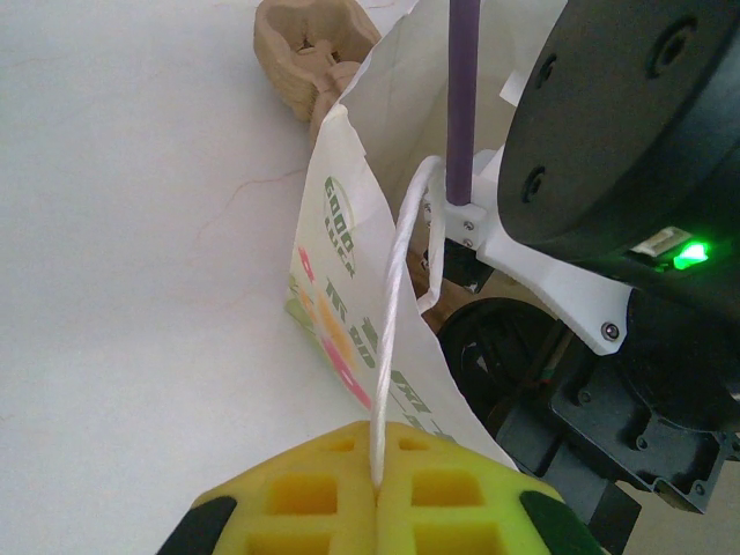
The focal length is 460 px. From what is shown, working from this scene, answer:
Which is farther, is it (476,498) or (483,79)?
(483,79)

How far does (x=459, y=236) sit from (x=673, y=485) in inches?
4.13

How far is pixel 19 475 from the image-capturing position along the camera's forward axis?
0.30 meters

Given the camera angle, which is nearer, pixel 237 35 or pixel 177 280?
pixel 177 280

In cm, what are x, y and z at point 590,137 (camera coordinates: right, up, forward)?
(3.2, 2.0, 6.5)

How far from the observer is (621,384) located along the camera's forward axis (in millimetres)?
147

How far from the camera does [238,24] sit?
1.585 ft

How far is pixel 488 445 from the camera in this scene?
0.489 feet

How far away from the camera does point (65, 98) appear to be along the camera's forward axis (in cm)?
40.3

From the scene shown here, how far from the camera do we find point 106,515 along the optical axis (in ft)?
0.99

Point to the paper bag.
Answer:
[335, 267]

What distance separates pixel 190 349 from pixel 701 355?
1.080ft

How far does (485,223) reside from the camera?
0.492 ft

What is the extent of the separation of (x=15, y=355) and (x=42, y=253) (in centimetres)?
8.0

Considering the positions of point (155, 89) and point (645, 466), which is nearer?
point (645, 466)

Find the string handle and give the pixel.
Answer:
(390, 303)

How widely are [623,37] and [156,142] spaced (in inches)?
16.73

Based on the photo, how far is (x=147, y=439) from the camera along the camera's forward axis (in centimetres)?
32.5

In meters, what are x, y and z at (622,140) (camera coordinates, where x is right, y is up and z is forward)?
(0.031, 0.017, 0.056)
